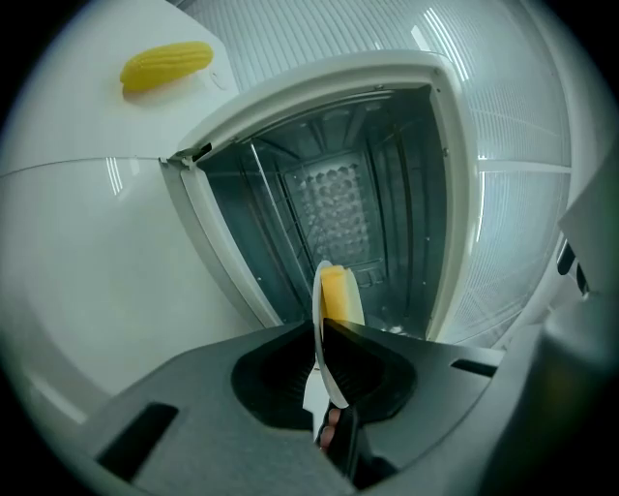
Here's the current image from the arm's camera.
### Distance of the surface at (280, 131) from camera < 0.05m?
No

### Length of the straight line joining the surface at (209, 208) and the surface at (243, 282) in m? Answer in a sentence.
Going straight from the surface at (209, 208) to the surface at (243, 282) covers 0.089m.

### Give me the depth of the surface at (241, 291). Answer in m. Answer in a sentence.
The surface at (241, 291) sits 0.161m from the camera.

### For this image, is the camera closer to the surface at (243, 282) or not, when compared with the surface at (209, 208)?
No

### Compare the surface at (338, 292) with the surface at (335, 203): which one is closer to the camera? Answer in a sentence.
Between the surface at (338, 292) and the surface at (335, 203), the one more in the foreground is the surface at (338, 292).

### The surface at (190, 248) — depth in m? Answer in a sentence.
The surface at (190, 248) has a depth from the camera of 0.119m.

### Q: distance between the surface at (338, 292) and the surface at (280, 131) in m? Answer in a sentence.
The actual distance between the surface at (338, 292) and the surface at (280, 131) is close to 0.148m.

